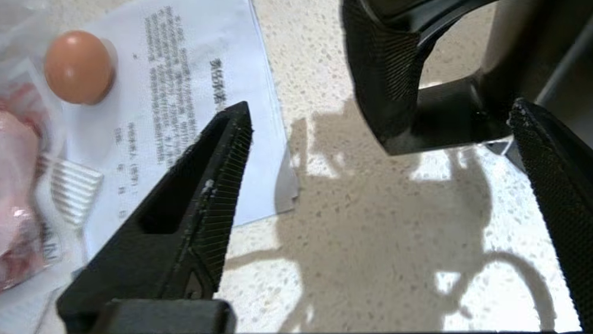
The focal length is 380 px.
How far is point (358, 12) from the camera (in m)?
0.10
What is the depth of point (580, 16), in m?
0.11
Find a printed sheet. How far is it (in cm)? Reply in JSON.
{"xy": [193, 77], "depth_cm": 30.2}
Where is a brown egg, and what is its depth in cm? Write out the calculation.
Position in the image: (78, 66)
Edges: (67, 102), (90, 33)
Size in the image = √((90 - 67)² + (102 - 33)²) = 73 px
Actual size ≈ 5.7 cm
Distance from the camera = focal length · actual size / size in the image = 380 · 5.7 / 73 = 29.7 cm
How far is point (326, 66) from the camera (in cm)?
27.8
